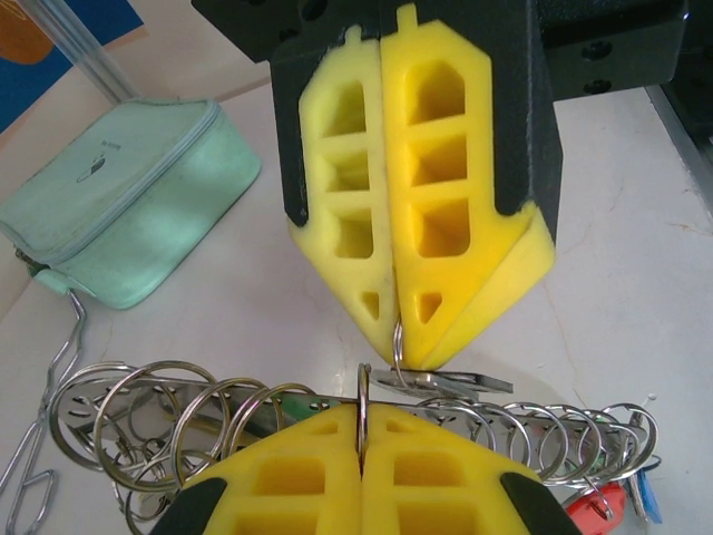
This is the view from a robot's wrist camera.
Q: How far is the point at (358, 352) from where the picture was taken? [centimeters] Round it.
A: approx. 28 centimeters
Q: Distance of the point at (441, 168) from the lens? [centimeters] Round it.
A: approx. 8 centimeters
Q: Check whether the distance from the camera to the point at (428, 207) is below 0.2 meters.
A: yes
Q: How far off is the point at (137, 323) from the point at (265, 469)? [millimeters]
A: approx. 388 millimeters
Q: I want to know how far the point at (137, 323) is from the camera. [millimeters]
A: approx. 407 millimeters
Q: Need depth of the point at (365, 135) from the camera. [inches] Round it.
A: approx. 3 inches
